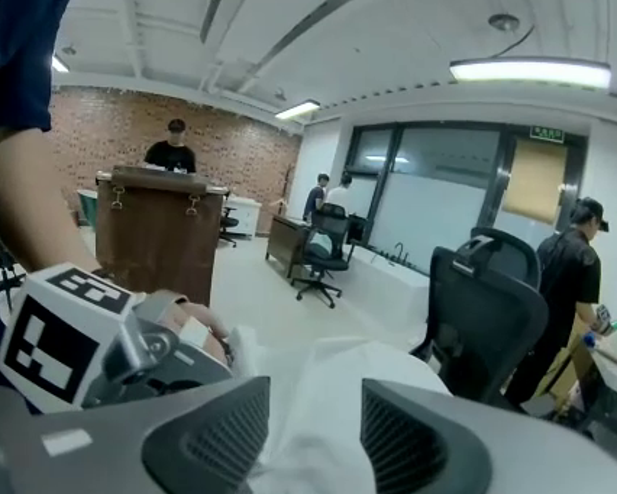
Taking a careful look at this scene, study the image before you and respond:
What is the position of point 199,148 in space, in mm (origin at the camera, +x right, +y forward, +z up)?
(-1991, 3695, 1834)

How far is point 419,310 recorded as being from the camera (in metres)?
2.220

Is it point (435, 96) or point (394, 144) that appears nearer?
point (435, 96)

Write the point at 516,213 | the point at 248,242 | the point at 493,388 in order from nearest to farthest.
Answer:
1. the point at 493,388
2. the point at 516,213
3. the point at 248,242

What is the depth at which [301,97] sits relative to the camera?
11.883 feet

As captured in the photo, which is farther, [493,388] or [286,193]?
[286,193]

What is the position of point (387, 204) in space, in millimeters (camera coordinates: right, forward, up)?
(1195, 3226, 657)

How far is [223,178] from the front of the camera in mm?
4054

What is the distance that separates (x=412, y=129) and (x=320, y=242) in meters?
2.275

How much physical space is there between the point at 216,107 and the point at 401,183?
138.89 inches

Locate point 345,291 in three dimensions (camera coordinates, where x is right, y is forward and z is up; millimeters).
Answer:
(470, 2710, -567)

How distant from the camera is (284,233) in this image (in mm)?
3031

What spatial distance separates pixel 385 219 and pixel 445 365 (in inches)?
111.78

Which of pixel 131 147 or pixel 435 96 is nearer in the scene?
pixel 435 96

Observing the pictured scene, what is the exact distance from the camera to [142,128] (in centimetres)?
314.2

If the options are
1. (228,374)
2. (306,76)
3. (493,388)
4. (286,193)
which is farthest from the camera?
(286,193)

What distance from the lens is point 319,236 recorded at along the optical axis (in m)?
2.505

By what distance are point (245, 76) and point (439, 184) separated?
10.653 ft

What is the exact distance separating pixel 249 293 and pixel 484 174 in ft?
9.885

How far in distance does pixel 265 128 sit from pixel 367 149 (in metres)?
2.084

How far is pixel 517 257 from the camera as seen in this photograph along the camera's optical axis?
470 millimetres

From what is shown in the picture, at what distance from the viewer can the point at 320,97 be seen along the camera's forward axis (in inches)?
137.79

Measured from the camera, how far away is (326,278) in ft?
9.402
